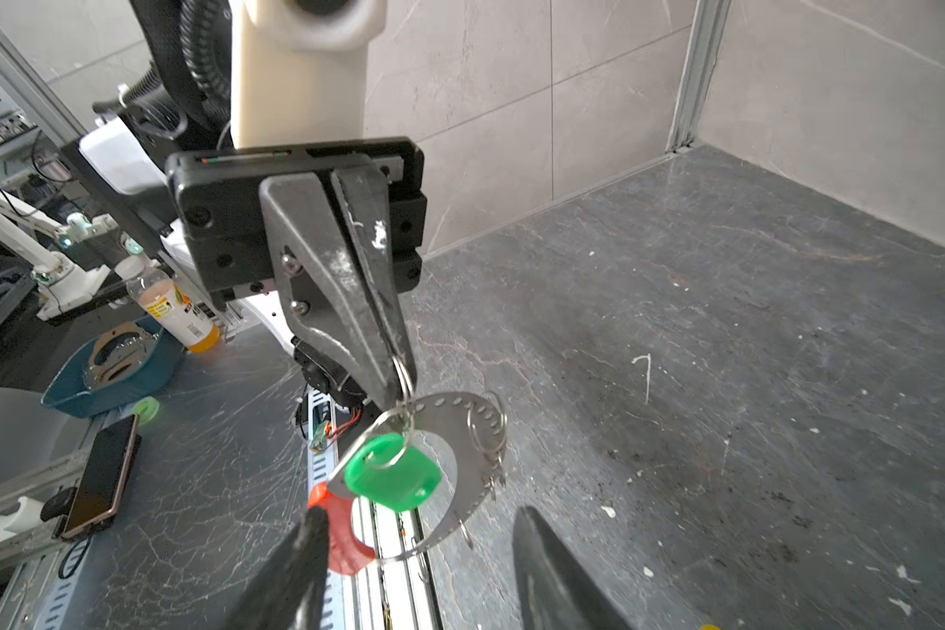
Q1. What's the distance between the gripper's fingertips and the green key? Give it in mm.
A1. 22

